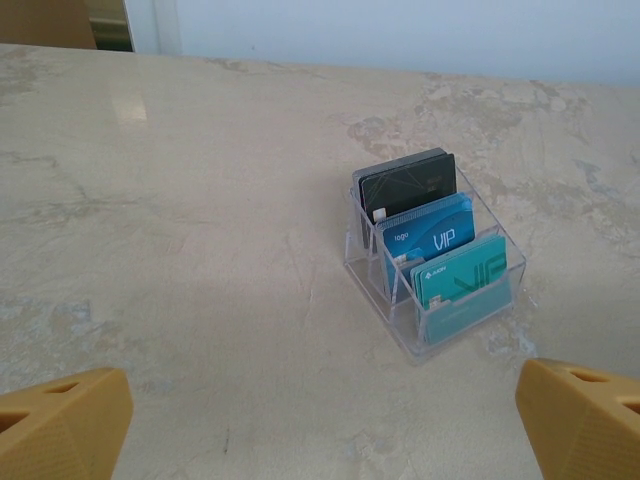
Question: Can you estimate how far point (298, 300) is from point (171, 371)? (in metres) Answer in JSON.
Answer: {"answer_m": 0.098}

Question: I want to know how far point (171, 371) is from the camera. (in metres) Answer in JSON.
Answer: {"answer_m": 0.245}

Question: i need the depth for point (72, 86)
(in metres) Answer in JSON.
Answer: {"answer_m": 0.412}

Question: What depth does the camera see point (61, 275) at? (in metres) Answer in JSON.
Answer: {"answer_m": 0.275}

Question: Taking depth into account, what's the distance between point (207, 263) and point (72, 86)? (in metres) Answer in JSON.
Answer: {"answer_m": 0.278}

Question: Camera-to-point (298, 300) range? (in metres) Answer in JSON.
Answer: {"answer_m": 0.290}

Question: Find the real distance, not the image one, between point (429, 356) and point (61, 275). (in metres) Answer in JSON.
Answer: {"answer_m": 0.269}

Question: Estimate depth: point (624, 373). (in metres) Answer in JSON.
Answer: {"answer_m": 0.291}

